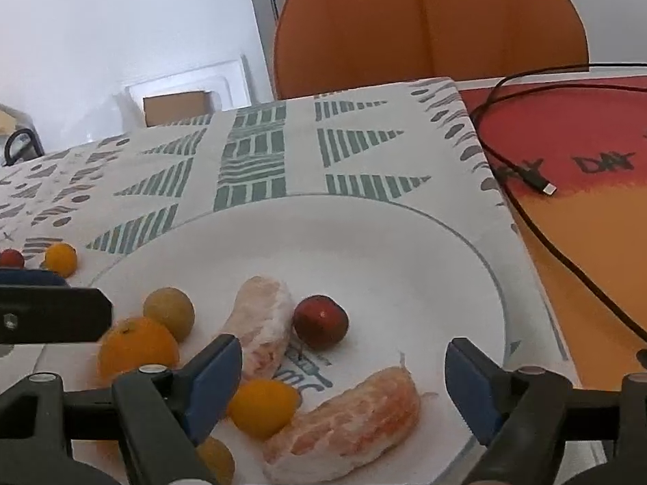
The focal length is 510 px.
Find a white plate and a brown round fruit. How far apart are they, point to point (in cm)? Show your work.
White plate: pixel (412, 285), depth ≈ 23.7 cm
Brown round fruit: pixel (320, 322), depth ≈ 22.2 cm
Gap across the image ≈ 4.5 cm
Depth gap = 23.7 − 22.2 = 1.5 cm
Total distance = √(gap across the image² + depth gap²) = √(4.5² + 1.5²) = 4.7 cm
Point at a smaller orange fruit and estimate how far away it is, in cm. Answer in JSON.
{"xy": [263, 405], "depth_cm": 18.7}
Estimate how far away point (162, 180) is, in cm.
42.9
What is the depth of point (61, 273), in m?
0.33
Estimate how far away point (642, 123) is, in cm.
39.7
